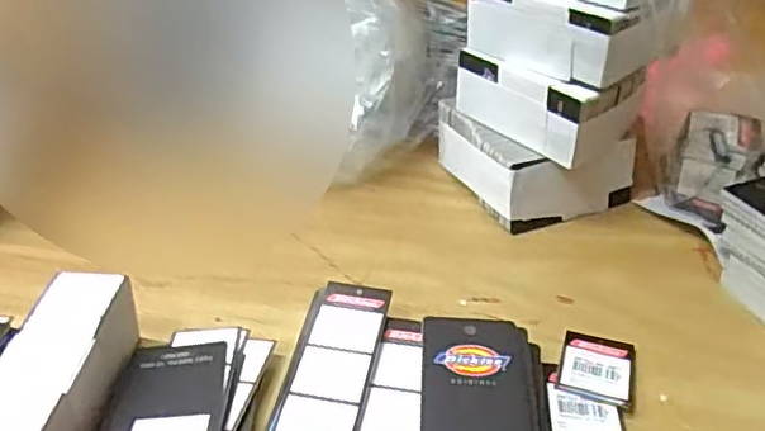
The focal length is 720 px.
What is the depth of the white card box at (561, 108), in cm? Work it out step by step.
Endpoints: (455, 91), (636, 117)
True size ≈ 13.1 cm
Apparent size = sqrt((636 - 455)^2 + (117 - 91)^2) = 183 px
Depth = focal length * true size / apparent size = 720 * 13.1 / 183 = 51.5 cm
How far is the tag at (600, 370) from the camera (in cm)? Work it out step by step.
Endpoints: (559, 361), (634, 378)
True size ≈ 4.2 cm
Apparent size = sqrt((634 - 559)^2 + (378 - 361)^2) = 77 px
Depth = focal length * true size / apparent size = 720 * 4.2 / 77 = 39.3 cm
